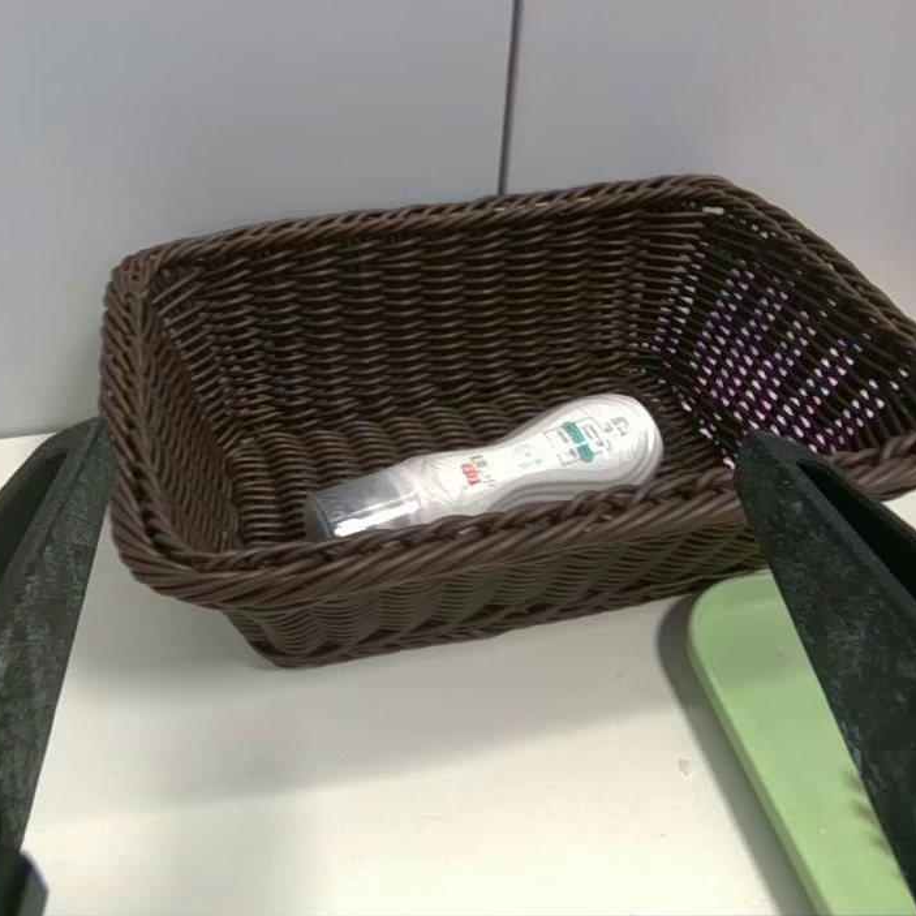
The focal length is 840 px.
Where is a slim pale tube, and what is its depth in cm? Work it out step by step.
Position in the image: (489, 471)
Endpoints: (307, 504), (660, 431)
Size in the image = √((660 − 307)² + (504 − 431)²) = 360 px
Actual size ≈ 15.2 cm
Depth = focal length × actual size / size in the image = 840 × 15.2 / 360 = 35.5 cm
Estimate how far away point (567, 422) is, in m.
0.351
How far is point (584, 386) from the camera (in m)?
0.431
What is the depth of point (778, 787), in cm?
28.3
